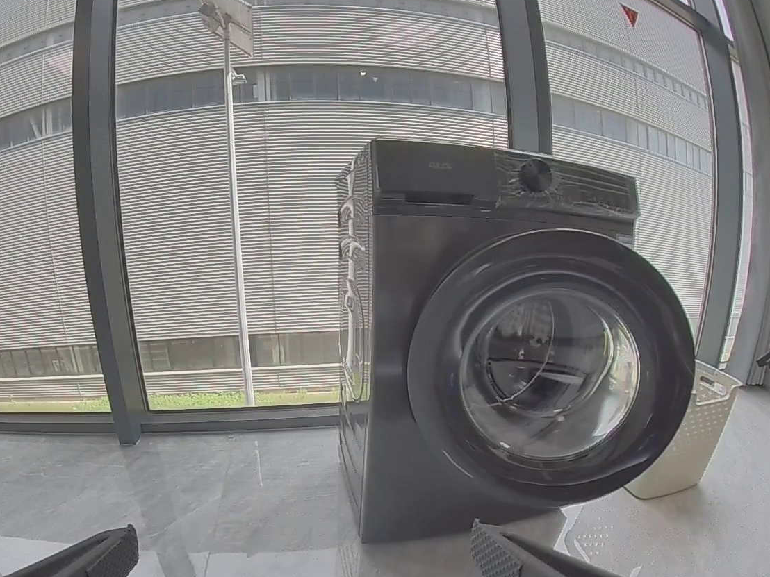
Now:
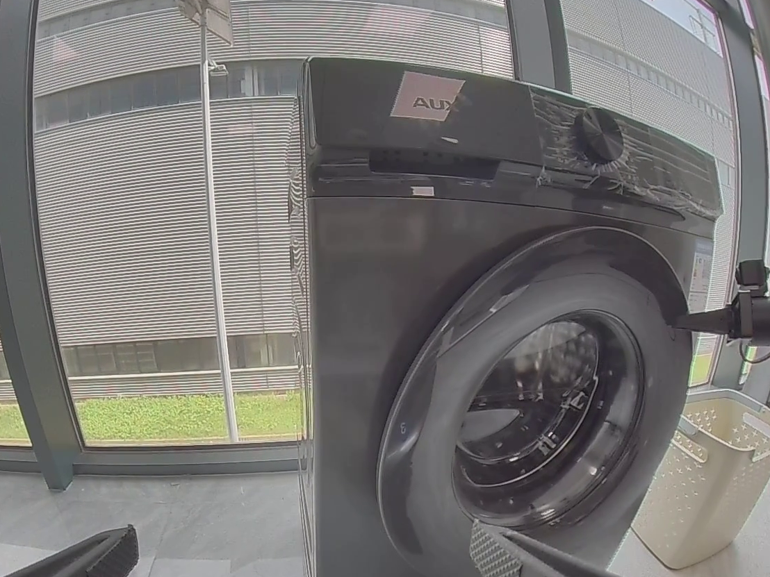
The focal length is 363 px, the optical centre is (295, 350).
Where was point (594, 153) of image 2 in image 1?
[532, 186]
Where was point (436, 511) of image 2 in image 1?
[444, 400]
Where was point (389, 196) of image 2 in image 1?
[415, 215]
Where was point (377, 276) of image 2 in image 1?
[408, 257]
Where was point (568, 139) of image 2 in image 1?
[516, 179]
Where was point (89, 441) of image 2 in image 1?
[153, 405]
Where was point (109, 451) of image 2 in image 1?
[172, 413]
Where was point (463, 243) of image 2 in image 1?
[454, 239]
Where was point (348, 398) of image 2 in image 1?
[391, 325]
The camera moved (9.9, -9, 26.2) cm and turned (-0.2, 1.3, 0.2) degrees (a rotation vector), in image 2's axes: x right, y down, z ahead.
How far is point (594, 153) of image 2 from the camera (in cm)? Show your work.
Match in image 1: (532, 186)
Lens distortion: too large to triangulate
Estimated depth ≈ 26.9 cm
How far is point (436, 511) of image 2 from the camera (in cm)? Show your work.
Match in image 1: (444, 400)
Lens distortion: too large to triangulate
Estimated depth ≈ 36.4 cm
